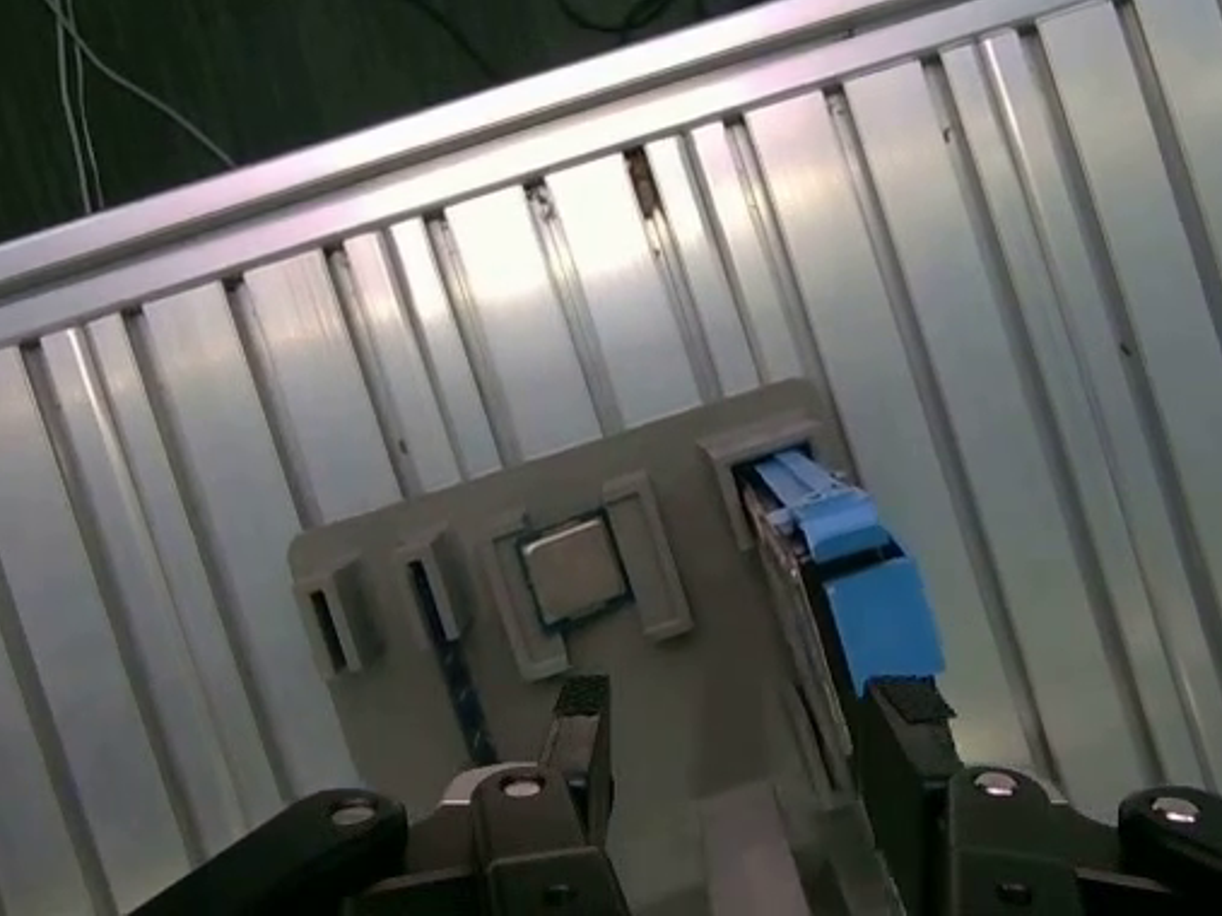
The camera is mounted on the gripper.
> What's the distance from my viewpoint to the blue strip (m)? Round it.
approx. 0.21 metres
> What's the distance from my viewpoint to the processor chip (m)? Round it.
approx. 0.35 metres
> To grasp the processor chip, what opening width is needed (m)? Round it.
approx. 0.03 metres
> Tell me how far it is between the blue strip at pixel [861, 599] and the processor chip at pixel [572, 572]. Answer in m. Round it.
approx. 0.16 metres
